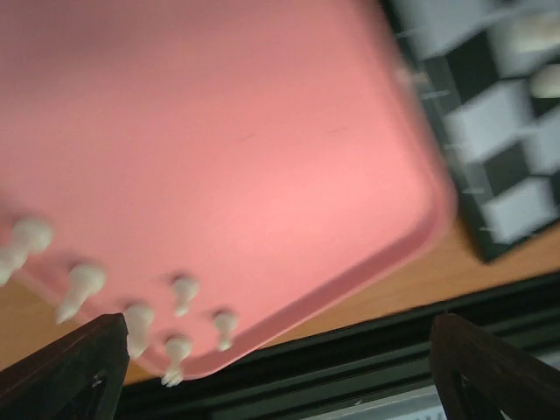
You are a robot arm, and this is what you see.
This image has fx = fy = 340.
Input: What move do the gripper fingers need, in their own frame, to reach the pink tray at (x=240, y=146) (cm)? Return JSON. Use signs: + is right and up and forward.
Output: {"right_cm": -2.1, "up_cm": 2.7, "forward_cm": 10.5}
